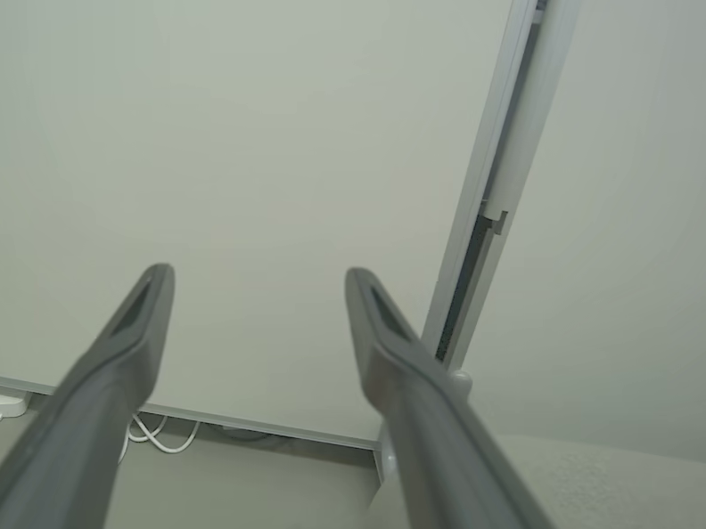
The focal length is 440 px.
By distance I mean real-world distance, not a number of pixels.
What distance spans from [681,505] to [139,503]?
0.659 m

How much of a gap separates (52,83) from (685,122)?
831 mm

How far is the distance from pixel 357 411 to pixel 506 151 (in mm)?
459

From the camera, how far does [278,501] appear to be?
2.321 feet

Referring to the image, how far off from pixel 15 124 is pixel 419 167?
57.4 cm

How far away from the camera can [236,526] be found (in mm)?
645

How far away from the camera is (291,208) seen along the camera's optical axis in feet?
2.028

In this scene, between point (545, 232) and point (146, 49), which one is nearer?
point (146, 49)

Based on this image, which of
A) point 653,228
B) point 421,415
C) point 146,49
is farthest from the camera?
point 653,228

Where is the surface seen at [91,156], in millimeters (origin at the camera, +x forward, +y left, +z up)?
(563, 372, 156)

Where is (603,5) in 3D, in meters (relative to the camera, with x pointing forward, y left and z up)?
(0.559, -0.292, 0.305)

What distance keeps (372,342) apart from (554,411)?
790 mm

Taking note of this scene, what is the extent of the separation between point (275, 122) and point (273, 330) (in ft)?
1.042

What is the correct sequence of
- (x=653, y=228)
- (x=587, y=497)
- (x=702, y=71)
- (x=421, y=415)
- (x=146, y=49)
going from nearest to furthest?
(x=421, y=415)
(x=587, y=497)
(x=146, y=49)
(x=702, y=71)
(x=653, y=228)

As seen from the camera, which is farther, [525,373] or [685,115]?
[525,373]

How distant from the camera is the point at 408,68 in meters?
0.567

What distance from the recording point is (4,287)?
24.43 inches

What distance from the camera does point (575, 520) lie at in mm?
348

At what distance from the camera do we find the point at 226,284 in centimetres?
65.1

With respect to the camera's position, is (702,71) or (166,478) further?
(166,478)

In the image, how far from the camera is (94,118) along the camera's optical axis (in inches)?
21.47

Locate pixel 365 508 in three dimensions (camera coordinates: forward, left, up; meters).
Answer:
(0.738, -0.019, -0.403)

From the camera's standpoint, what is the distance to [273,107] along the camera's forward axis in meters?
0.566
